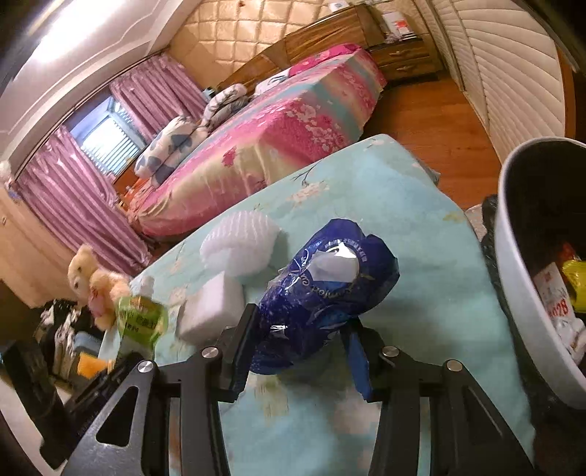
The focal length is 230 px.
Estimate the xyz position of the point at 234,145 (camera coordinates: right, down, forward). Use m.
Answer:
(-0.179, -0.305, 0.573)

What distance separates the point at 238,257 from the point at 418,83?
6.166 ft

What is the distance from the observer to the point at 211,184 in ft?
2.176

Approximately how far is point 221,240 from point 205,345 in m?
0.093

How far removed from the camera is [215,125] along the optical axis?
1.500 metres

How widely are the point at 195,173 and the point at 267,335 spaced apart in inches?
30.75

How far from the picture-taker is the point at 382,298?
89 millimetres

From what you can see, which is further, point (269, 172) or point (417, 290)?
point (269, 172)

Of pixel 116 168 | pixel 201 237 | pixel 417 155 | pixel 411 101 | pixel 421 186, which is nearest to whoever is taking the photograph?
pixel 421 186

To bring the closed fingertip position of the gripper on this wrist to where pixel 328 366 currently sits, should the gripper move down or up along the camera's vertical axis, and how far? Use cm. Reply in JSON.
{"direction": "down", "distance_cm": 2.7}

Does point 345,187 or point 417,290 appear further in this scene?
point 345,187

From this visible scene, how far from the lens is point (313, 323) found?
0.091 m

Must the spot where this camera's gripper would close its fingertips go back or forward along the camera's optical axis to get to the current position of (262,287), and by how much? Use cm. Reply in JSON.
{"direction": "forward", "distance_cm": 5.4}

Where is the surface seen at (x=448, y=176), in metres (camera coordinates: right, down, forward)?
(0.540, -0.274, 0.649)

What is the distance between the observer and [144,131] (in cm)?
181.1

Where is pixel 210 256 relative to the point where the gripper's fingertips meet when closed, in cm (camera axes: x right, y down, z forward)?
(-7.5, -3.4, 5.2)

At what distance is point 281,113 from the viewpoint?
0.565 meters

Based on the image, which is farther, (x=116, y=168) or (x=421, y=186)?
(x=116, y=168)

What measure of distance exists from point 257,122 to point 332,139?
245 millimetres

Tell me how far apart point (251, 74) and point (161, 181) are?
5.164 feet

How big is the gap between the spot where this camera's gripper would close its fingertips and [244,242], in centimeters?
7.6

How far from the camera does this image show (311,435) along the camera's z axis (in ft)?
0.308

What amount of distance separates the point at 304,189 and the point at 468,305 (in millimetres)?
189

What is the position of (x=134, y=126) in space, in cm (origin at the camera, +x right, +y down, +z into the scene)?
(-209.7, -162.7, 198.7)

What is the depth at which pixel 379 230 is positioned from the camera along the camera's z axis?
0.151 metres

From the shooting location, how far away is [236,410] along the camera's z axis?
126mm

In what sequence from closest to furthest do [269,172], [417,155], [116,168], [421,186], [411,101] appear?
[421,186]
[269,172]
[417,155]
[411,101]
[116,168]
